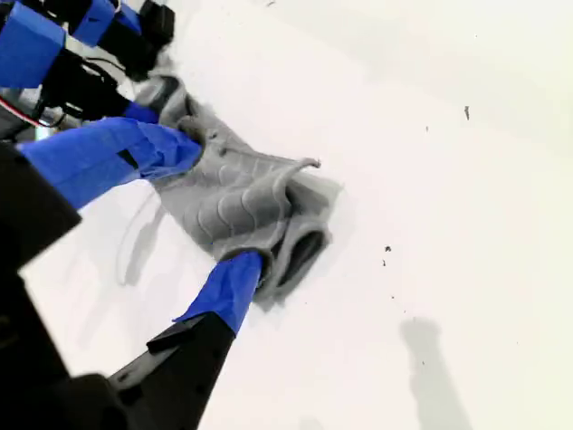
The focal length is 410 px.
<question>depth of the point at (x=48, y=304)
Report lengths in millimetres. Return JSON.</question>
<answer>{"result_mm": 518}</answer>
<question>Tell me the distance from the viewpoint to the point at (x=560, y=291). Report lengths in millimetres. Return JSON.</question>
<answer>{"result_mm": 174}</answer>
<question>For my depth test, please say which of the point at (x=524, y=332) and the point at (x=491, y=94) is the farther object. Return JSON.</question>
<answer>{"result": "point at (x=491, y=94)"}</answer>
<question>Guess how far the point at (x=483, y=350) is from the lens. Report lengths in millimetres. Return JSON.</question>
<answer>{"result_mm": 187}</answer>
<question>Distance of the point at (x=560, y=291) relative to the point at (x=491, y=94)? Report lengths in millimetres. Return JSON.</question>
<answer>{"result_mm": 108}</answer>
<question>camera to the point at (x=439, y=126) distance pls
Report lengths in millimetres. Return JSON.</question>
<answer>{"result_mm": 235}</answer>
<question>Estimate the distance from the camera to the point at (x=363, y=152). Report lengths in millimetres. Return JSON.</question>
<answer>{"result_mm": 265}</answer>
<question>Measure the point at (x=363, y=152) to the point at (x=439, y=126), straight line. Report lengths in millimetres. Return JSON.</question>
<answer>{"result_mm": 49}</answer>
